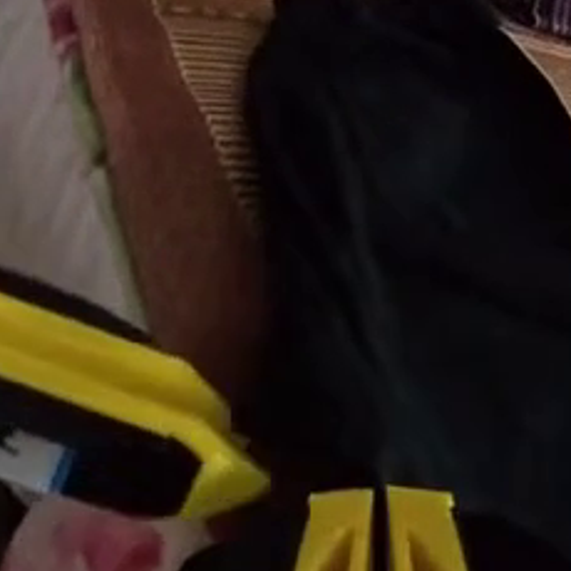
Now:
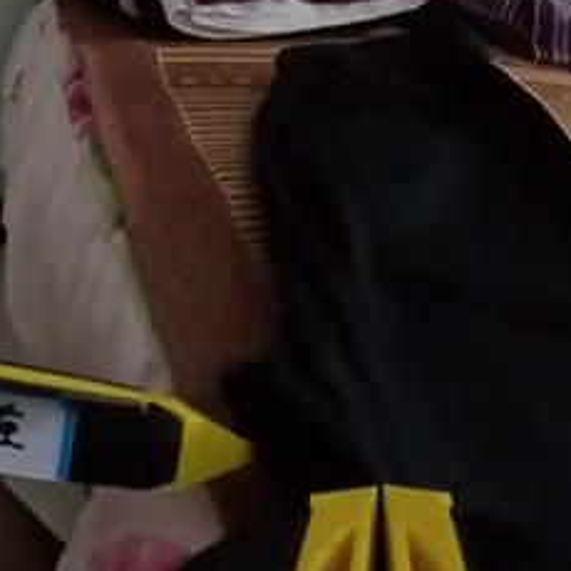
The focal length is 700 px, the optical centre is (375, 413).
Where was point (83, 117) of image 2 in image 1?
[66, 37]
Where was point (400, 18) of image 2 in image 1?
out of view
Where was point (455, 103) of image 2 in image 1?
[460, 67]
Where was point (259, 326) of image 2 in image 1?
[248, 290]
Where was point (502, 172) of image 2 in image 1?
[503, 147]
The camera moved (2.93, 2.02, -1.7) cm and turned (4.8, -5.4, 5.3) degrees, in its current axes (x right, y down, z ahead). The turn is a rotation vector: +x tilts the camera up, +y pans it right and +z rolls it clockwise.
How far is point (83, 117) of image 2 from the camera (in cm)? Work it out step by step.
In image 1: (66, 37)
Lens distortion: too large to triangulate
Depth ~ 57.1 cm
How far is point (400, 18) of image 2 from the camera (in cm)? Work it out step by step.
In image 1: out of view, so can't triangulate
Depth ~ 88.8 cm
